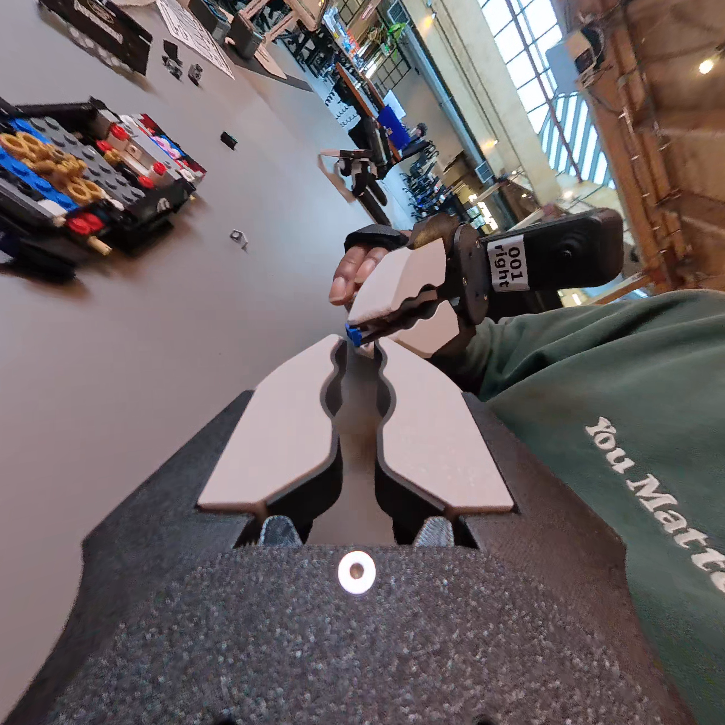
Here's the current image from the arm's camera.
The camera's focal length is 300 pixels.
camera depth of the tabletop @ x=130, y=333	0.152 meters.
line length the tabletop @ x=130, y=333 to the point at x=629, y=191	6.063 meters.
the point at x=580, y=284 depth (from camera)	0.191 meters.
farther from camera (the point at x=169, y=646 vs the point at x=569, y=236)	The point at x=569, y=236.
